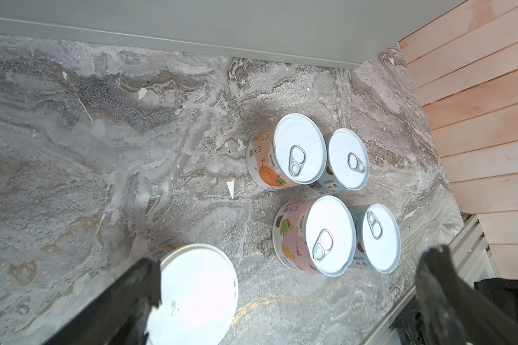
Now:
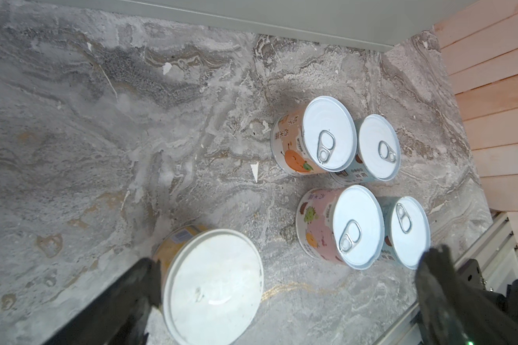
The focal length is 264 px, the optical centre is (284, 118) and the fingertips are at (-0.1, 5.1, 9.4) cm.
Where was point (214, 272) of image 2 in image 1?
[188, 286]
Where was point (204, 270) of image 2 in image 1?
[179, 284]
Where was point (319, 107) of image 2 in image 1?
[290, 124]
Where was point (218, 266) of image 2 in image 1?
[193, 280]
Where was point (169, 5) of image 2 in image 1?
[144, 34]
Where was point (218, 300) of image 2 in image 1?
[193, 313]
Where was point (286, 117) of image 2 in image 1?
[259, 134]
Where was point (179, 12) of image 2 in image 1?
[154, 40]
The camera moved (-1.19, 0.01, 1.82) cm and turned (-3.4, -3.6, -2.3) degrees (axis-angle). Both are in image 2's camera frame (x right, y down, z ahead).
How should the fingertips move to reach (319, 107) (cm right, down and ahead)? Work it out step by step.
In image 1: (290, 124)
Lens distortion: small, but non-square pixels can throw off triangulation
Depth ≈ 27.4 cm
Right of the camera ≈ 3.7 cm
Down from the camera ≈ -1.0 cm
From the fingertips = (right, down, depth) − fingertips = (3.7, -1.0, 27.4) − (-0.1, 5.1, 9.4) = (3.8, -6.1, 18.0) cm
Would closing now pinch that exact spot? no
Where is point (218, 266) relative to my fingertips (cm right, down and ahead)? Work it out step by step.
In image 1: (193, 280)
Lens distortion: small, but non-square pixels can throw off triangulation
Depth ≈ 17.2 cm
Right of the camera ≈ -4.3 cm
Down from the camera ≈ 9.0 cm
From the fingertips = (right, down, depth) − fingertips = (-4.3, 9.0, 17.2) − (-0.1, 5.1, 9.4) = (-4.2, 3.9, 7.8) cm
Would closing now pinch that exact spot? no
